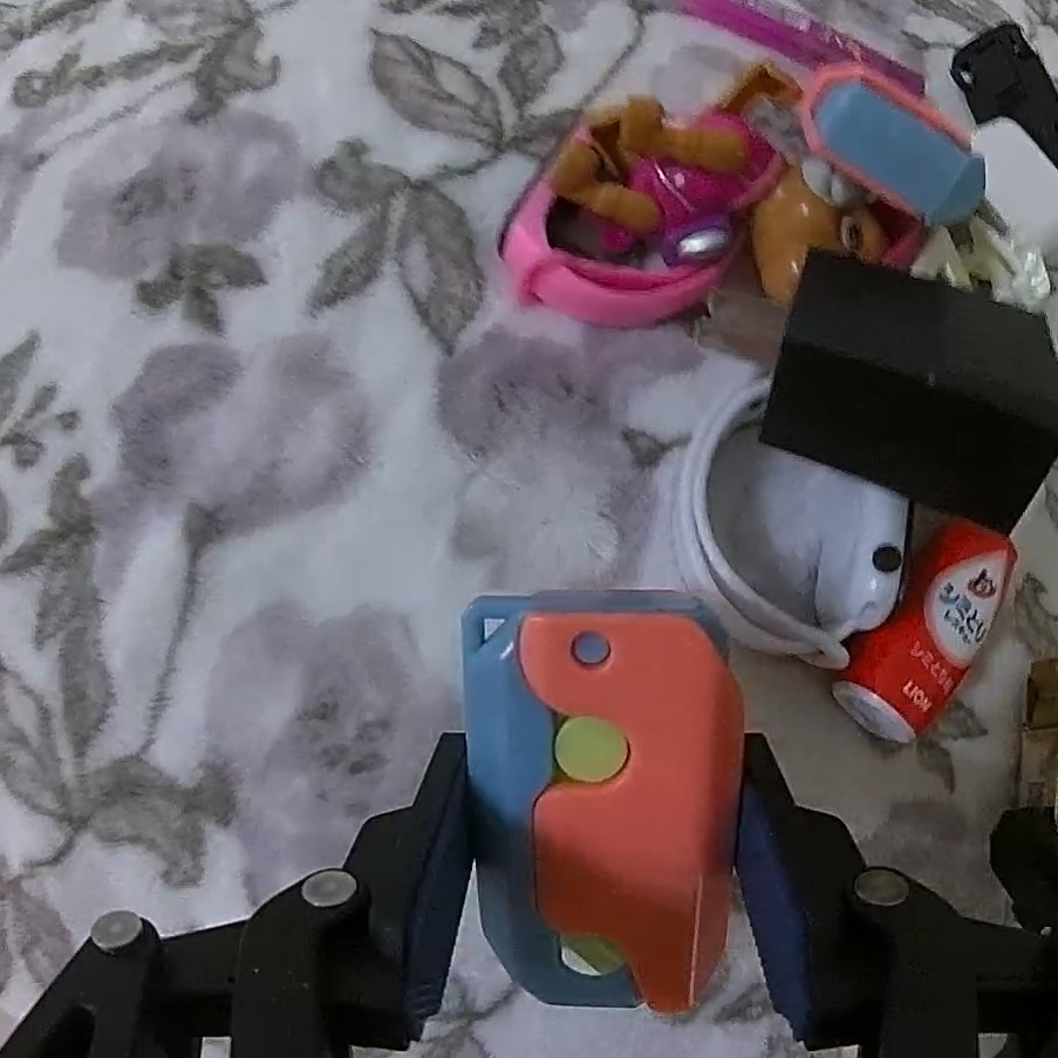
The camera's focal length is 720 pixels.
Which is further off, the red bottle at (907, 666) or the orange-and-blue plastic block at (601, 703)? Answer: The red bottle, it's more distant.
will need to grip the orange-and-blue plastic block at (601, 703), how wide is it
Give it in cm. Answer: My estimate is 3.8 cm.
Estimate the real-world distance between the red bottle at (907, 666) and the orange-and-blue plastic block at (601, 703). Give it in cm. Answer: approx 7.6 cm
